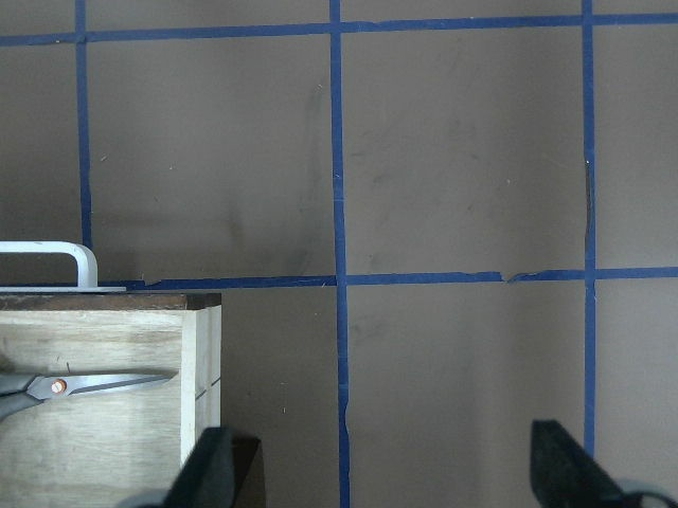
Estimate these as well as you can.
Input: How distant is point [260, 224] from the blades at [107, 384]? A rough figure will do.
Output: About 8in apart.
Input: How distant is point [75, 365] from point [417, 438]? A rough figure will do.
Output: About 12in apart.
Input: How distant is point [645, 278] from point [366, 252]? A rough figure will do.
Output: About 11in apart.
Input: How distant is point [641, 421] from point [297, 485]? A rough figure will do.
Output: About 13in apart.
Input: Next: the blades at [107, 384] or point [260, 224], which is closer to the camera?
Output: The blades at [107, 384] sits closer.
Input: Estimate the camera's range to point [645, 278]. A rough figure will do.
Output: Depth: 19in.
